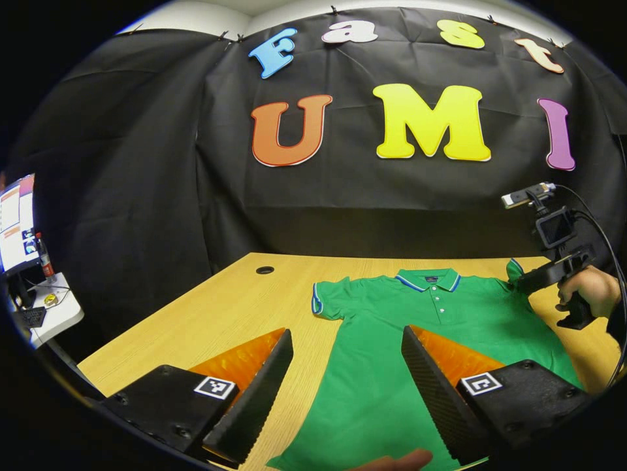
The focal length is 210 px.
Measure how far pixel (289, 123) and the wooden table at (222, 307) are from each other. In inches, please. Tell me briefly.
About 24.8 inches.
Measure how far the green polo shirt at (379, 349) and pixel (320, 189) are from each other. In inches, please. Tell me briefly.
About 20.0 inches.
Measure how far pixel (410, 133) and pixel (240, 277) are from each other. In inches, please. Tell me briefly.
About 26.5 inches.
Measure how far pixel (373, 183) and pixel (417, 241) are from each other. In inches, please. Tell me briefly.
About 9.3 inches.
